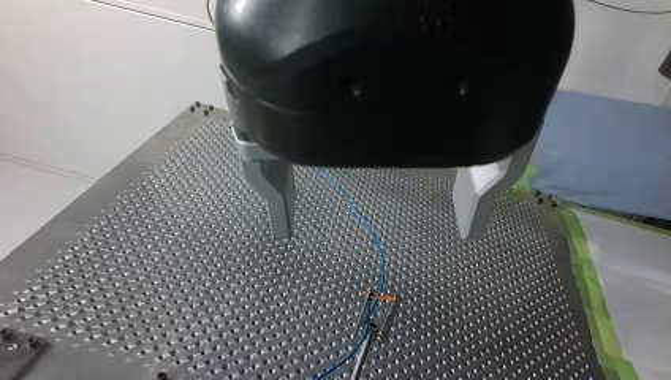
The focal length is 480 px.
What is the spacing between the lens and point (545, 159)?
46.10 inches

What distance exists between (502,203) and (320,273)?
1.542 feet

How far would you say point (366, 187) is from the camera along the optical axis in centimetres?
92.3

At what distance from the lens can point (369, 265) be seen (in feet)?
2.407

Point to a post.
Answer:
[390, 314]

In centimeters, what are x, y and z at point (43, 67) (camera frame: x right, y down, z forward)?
(-99.1, -45.9, 160.6)

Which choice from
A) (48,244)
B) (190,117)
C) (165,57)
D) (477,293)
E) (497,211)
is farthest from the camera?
(165,57)

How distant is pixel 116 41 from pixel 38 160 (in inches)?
25.15

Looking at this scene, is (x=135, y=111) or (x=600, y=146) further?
(x=135, y=111)

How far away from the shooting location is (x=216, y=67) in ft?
4.952

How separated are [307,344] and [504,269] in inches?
14.86

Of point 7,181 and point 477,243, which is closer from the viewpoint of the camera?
point 477,243

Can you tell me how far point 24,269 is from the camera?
590 millimetres

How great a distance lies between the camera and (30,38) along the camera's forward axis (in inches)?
61.23

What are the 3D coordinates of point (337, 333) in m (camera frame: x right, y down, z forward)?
(-0.004, 0.163, 0.610)

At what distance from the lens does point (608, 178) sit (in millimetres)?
1137

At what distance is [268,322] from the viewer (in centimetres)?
60.2

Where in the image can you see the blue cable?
(361, 217)

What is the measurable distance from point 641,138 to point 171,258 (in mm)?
1222
